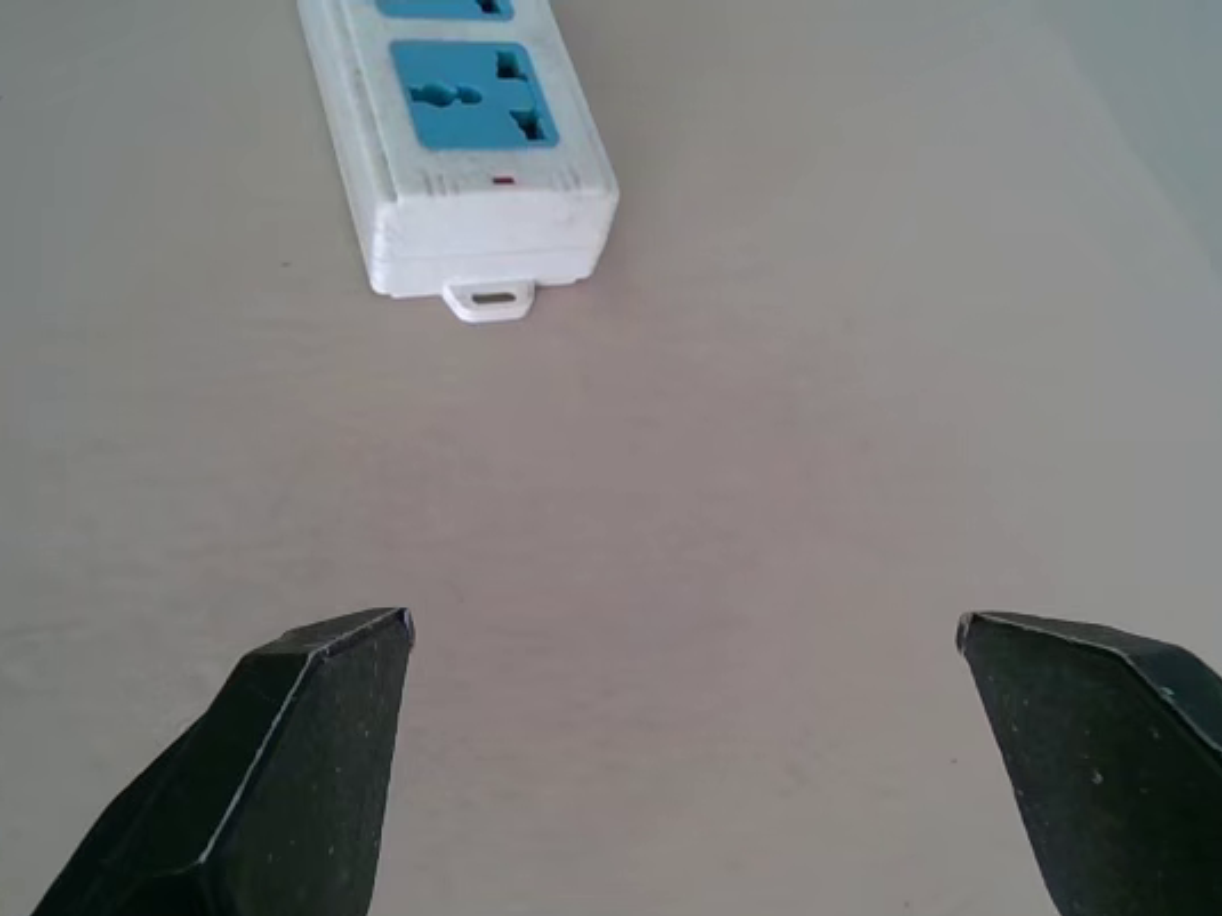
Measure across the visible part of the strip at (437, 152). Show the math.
Physical span ≈ 6.4 cm
Endpoints: (345, 176), (591, 112)
Span in pixels = √((591 - 345)² + (176 - 112)²) = 254 px
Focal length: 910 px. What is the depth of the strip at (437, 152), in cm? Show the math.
Distance = focal length × physical span / span in pixels = 910 × 6.4 / 254 = 22.9 cm
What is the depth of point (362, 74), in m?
0.21
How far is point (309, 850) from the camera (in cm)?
7.1
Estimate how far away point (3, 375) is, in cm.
19.9
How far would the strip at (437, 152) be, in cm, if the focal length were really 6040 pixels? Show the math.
Distance = focal length × physical span / span in pixels = 6040 × 6.4 / 254 = 152.2 cm
